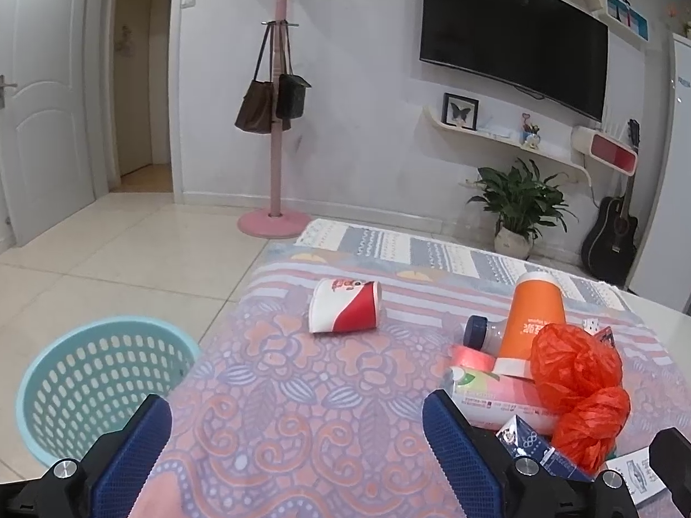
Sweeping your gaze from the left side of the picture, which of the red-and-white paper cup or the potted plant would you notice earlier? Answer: The red-and-white paper cup
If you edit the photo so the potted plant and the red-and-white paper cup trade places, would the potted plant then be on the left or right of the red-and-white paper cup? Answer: Left
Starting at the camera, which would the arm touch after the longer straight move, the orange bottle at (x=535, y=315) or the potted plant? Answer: The potted plant
